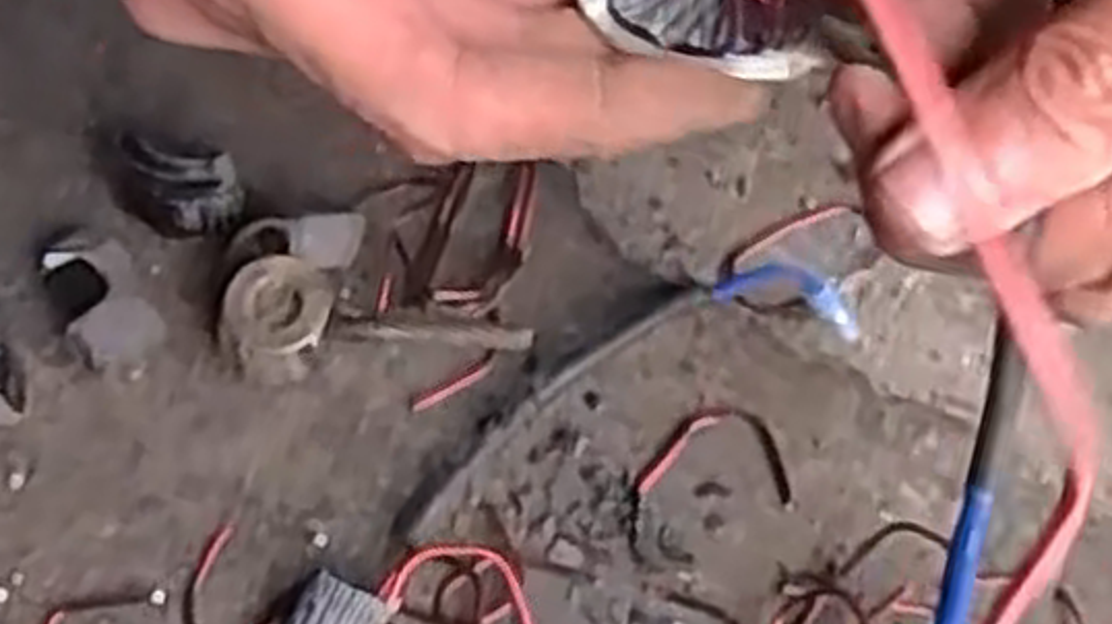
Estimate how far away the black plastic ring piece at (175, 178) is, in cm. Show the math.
Edges: (103, 170), (246, 203)
Physical size ≈ 3.1 cm
Size in pixels = √((246 - 103)² + (203 - 170)²) = 147 px
Focal length ≈ 1520 px
Depth = focal length × physical size / size in pixels = 1520 × 3.1 / 147 = 32.1 cm
